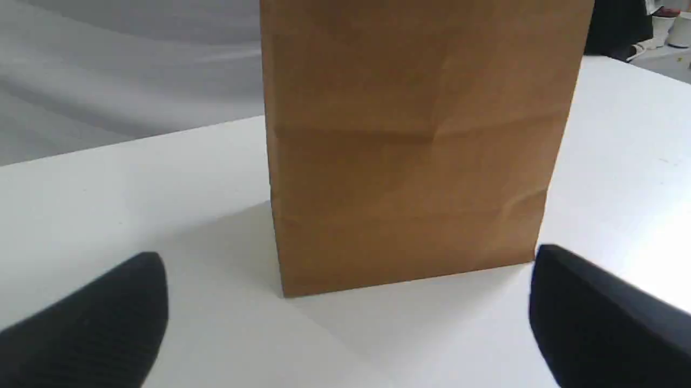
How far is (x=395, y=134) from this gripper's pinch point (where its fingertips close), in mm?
188

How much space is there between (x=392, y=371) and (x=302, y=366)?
0.188 feet

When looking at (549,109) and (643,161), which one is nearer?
(549,109)

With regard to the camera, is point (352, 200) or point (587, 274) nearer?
point (587, 274)

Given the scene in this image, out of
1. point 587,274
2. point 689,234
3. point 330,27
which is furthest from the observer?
point 689,234

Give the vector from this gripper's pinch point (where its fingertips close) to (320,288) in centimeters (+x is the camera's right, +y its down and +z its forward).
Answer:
(-1.6, 6.1, 23.7)

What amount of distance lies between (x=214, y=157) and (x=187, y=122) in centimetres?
72.9

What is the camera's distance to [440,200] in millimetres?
332

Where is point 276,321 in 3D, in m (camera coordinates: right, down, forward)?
(-0.045, 0.109, 0.341)

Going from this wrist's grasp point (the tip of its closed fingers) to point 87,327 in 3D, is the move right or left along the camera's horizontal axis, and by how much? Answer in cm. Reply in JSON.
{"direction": "left", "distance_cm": 4.6}

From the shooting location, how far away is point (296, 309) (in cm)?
35.1

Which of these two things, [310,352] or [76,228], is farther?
[76,228]

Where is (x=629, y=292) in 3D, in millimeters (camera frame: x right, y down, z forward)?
(54, 24, 92)

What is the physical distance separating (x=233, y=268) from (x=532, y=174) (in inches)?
9.25

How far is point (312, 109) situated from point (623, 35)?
1002mm

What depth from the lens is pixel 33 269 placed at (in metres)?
0.388

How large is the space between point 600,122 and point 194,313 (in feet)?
1.718

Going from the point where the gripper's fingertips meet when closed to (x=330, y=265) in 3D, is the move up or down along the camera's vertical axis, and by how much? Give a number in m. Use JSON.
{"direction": "down", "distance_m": 0.042}

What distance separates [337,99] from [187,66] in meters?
0.956

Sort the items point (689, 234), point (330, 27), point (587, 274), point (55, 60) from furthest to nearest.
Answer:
point (55, 60) > point (689, 234) > point (330, 27) > point (587, 274)

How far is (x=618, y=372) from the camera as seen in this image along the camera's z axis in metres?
0.086

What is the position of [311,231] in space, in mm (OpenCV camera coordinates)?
(-20, 46, 334)

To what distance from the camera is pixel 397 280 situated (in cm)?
36.9

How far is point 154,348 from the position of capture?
0.114m

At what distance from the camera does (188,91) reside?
3.885 feet

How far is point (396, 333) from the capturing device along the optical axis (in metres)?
0.331

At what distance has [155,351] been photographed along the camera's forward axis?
0.114 m
